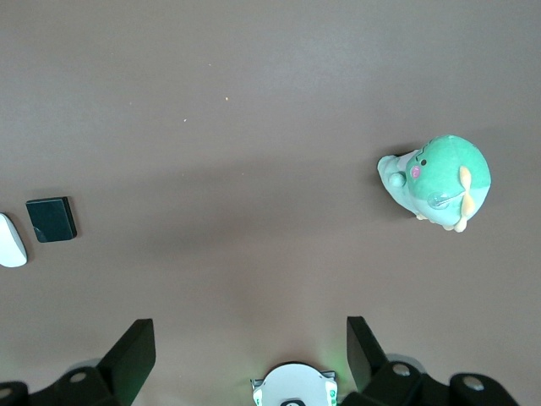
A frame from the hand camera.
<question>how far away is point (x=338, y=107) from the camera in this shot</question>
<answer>55.8 cm.</answer>
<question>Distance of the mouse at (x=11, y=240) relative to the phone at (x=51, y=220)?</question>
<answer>10.0 cm.</answer>
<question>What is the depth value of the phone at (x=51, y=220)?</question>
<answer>61.1 cm.</answer>
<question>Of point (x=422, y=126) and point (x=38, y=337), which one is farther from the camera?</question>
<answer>Point (x=38, y=337).</answer>
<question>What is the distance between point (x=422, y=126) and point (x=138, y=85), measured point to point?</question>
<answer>49.3 cm.</answer>
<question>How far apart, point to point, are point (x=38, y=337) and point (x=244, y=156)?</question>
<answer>60.8 cm.</answer>
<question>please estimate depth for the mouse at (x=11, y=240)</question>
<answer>62.7 cm.</answer>
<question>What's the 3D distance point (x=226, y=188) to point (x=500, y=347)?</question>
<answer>66.5 cm.</answer>
